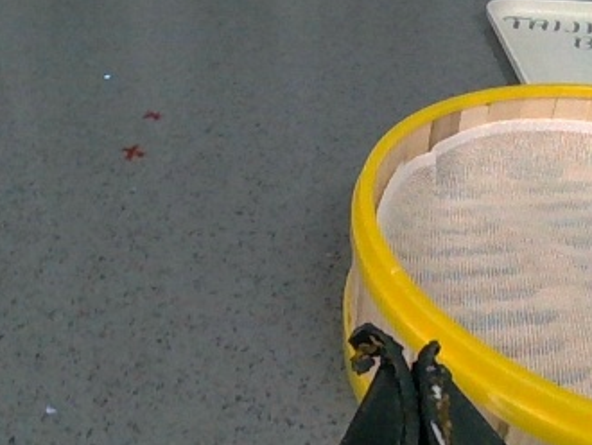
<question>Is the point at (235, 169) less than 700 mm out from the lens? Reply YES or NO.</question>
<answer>YES</answer>
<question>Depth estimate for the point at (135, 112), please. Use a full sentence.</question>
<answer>The point at (135, 112) sits 46.0 cm from the camera.</answer>
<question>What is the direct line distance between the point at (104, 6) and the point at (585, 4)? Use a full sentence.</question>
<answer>The distance from the point at (104, 6) to the point at (585, 4) is 43.8 cm.</answer>
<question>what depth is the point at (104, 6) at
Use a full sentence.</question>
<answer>Along the camera's viewing axis, the point at (104, 6) is 64.9 cm out.</answer>
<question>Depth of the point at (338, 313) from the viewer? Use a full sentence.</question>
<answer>The range from the camera to the point at (338, 313) is 30.0 cm.</answer>
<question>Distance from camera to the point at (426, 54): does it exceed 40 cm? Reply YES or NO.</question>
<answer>YES</answer>
